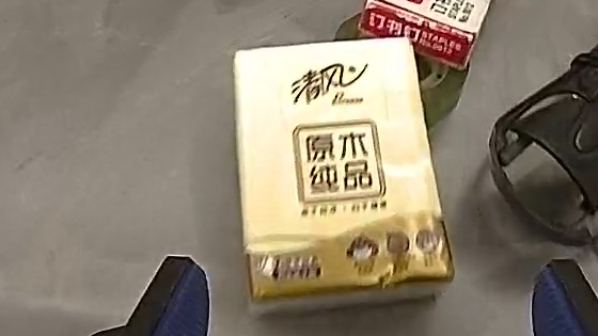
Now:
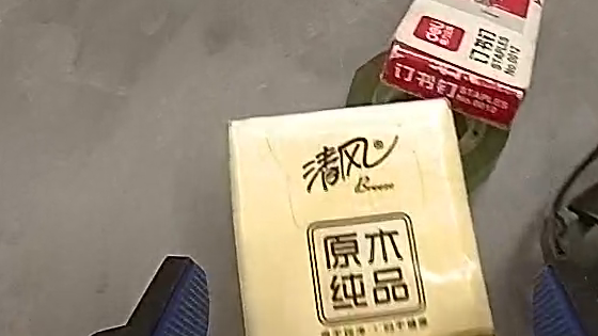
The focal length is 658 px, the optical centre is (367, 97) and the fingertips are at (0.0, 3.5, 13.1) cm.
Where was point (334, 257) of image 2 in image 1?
[313, 153]
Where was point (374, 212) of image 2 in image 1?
[347, 119]
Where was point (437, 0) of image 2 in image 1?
out of view
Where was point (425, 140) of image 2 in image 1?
[390, 68]
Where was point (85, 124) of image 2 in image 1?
[113, 68]
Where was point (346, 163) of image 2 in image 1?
[326, 83]
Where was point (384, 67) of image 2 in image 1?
[362, 18]
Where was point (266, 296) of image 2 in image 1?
[258, 183]
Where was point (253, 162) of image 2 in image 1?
[252, 81]
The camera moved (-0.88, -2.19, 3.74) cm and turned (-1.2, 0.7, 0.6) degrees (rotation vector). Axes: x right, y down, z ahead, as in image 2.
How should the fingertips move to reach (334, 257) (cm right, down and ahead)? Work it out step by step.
Match in image 1: (313, 153)
Lens distortion: small
Corrected for the turn = (313, 153) rotated by (1.2, -0.7, -0.6) degrees = (306, 140)
Shift in y = 140 - 257 = -117 px
Pixels from centre = 140 - 97 = 43 px
Depth = (focal length * move down - pixels from centre * move ahead) / shift = (658 * (-2.19) - 43 * 3.74) / (-117) = (-1441.02 - 160.82) / (-117) = -1601.84 / (-117) = 13.7 cm
Right of the camera = (x - centre x) * depth / focal length = (334 - 367) * 13.7 / 658 = -0.7 cm
Down from the camera = (y - centre y) * depth / focal length = (257 - 97) * 13.7 / 658 = 3.3 cm
From the fingertips = (right, down, depth) - fingertips = (-0.7, 3.3, 13.7) - (0.0, 3.5, 13.1) = (-0.7, -0.2, 0.6) cm
If I closed now, would that point be between the fingertips? maybe
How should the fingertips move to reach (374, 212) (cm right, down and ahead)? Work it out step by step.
Match in image 1: (347, 119)
Lens distortion: small
Corrected for the turn = (347, 119) rotated by (1.2, -0.7, -0.6) degrees = (339, 105)
Shift in y = 105 - 212 = -107 px
Pixels from centre = 105 - 97 = 8 px
Depth = (focal length * move down - pixels from centre * move ahead) / shift = (658 * (-2.19) - 8 * 3.74) / (-107) = (-1441.02 - 29.92) / (-107) = -1470.94 / (-107) = 13.7 cm
Right of the camera = (x - centre x) * depth / focal length = (374 - 367) * 13.7 / 658 = 0.1 cm
Down from the camera = (y - centre y) * depth / focal length = (212 - 97) * 13.7 / 658 = 2.4 cm
From the fingertips = (right, down, depth) - fingertips = (0.1, 2.4, 13.7) - (0.0, 3.5, 13.1) = (0.1, -1.1, 0.6) cm
If I closed now, would that point be between the fingertips? maybe
